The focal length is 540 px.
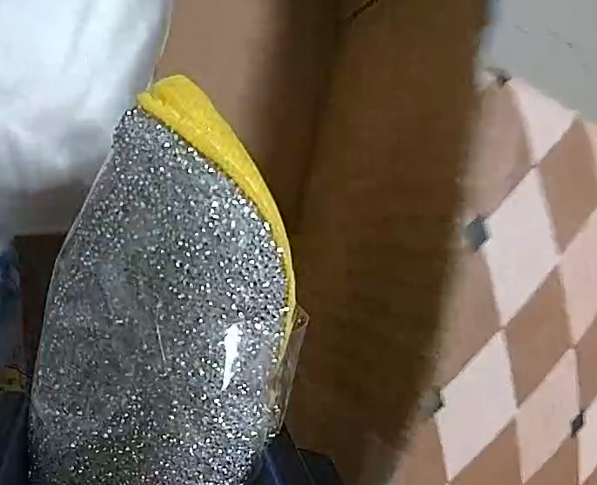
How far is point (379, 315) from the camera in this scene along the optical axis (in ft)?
0.49

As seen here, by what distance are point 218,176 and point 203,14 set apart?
0.13 m

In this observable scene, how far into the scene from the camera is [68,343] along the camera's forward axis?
9.5 centimetres

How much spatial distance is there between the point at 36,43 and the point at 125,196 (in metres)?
0.09

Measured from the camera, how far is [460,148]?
0.417 feet

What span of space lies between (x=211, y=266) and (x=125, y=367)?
0.02 metres

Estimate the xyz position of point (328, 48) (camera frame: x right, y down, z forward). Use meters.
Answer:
(0.016, -0.082, 0.221)

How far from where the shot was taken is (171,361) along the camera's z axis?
0.09 m

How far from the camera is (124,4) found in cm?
16.1

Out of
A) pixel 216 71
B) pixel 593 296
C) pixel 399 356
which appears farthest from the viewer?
pixel 593 296

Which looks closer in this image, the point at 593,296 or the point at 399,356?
the point at 399,356

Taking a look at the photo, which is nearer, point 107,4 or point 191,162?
point 191,162

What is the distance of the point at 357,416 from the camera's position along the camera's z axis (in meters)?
0.15

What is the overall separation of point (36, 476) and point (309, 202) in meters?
0.15

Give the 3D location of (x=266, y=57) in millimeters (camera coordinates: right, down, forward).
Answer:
(-10, -76, 214)

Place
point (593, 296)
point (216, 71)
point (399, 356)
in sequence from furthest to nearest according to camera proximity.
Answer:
point (593, 296) → point (216, 71) → point (399, 356)

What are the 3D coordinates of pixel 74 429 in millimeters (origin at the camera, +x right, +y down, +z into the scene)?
(-42, 37, 92)

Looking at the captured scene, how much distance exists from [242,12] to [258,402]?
166 mm

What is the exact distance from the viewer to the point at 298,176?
0.22 metres

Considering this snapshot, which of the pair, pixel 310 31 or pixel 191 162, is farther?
pixel 310 31

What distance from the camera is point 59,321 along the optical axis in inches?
3.79

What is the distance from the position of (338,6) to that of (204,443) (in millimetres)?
192

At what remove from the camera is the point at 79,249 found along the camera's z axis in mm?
98
